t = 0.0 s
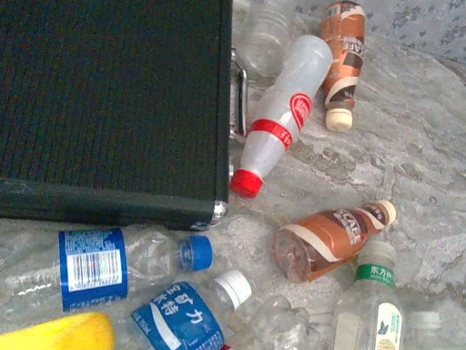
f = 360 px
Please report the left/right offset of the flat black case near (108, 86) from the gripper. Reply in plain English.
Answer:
The left/right displacement of the flat black case near (108, 86) relative to the tool tip is 5.6 inches to the left.
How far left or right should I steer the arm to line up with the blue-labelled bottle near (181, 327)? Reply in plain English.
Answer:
Measured sideways from the fingers, the position of the blue-labelled bottle near (181, 327) is 3.0 inches to the left.
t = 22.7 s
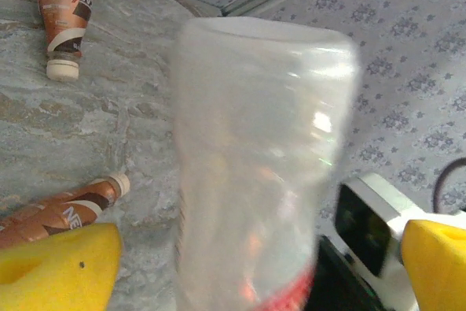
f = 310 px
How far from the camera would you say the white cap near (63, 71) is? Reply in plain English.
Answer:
The estimated depth of the white cap near (63, 71) from the camera is 13.7 inches.
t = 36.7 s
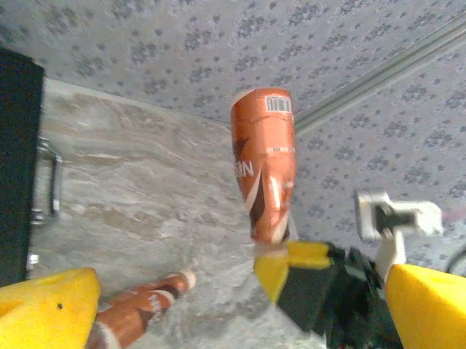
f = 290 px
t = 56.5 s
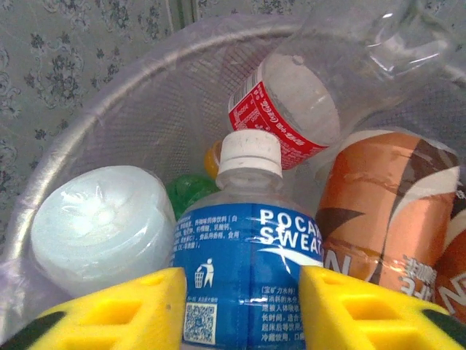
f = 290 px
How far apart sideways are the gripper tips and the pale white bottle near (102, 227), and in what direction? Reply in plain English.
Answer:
Compared with the fingertips, the pale white bottle near (102, 227) sits off to the side by 2.1 inches to the left.
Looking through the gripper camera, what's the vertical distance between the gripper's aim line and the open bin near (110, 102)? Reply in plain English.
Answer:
Looking through the wrist camera, the vertical separation between the gripper's forward line and the open bin near (110, 102) is 1.7 inches up.
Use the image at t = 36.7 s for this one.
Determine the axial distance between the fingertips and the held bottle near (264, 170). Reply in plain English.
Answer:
The fingertips would draw level with the held bottle near (264, 170) after a forward move of 5.9 inches.
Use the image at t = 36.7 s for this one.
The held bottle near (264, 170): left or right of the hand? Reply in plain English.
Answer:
The side of the gripper that the held bottle near (264, 170) is on is the right.
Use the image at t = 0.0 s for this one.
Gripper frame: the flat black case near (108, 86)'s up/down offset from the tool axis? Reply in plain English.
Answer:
To bring the jaws onto the flat black case near (108, 86) vertically in the wrist view, the gripper should travel 1.2 inches up.
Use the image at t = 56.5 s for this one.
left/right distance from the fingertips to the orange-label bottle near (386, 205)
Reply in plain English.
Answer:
The TCP must translate sideways to align with the orange-label bottle near (386, 205), by 2.5 inches to the right.
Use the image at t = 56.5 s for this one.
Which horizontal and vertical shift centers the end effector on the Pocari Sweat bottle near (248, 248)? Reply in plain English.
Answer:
The in-plane displacement between the gripper axis and the Pocari Sweat bottle near (248, 248) amounts to 0.1 inches to the right and 0.5 inches up.
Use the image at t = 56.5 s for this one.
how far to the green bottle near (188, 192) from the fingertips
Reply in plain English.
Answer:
The gap from the gripper tips to the green bottle near (188, 192) is around 4.7 inches.
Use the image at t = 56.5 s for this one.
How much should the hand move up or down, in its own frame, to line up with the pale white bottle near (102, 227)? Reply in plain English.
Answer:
The up/down move of the end effector in its own frame that lines it up with the pale white bottle near (102, 227) is 0.3 inches up.
